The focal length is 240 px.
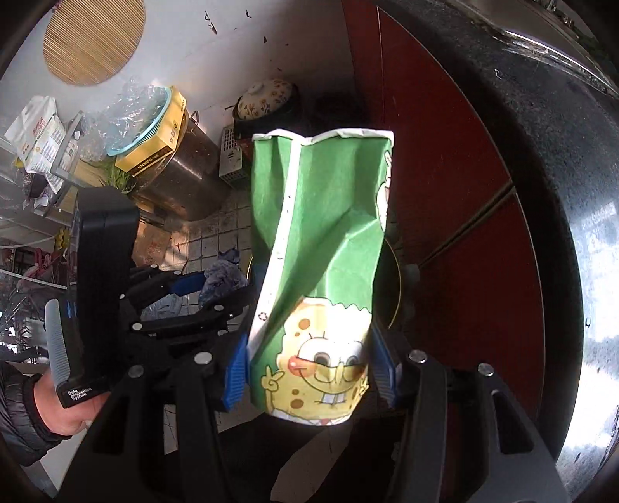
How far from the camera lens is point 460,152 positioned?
0.693ft

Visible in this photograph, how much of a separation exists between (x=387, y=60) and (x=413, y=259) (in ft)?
1.615

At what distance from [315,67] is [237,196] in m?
0.657

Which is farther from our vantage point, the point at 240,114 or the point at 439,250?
the point at 240,114

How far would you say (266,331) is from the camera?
8.7 centimetres

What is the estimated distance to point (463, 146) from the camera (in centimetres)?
19.9

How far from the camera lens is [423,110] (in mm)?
274

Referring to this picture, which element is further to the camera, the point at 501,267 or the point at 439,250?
the point at 439,250

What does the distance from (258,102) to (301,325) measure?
828mm

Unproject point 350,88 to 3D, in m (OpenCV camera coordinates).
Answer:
(0.172, -0.689, 0.824)

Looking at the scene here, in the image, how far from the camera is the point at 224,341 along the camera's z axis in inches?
3.16

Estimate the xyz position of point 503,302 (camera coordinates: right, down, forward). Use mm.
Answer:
(189, 49, 171)

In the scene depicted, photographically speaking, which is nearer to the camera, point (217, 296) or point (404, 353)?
point (404, 353)

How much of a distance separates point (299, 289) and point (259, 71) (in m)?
0.961

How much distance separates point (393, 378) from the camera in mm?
66

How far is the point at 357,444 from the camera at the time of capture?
20.52 inches

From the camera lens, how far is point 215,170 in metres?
0.918

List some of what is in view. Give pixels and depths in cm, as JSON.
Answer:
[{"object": "creased green cartoon carton", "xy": [321, 240], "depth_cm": 9.1}]
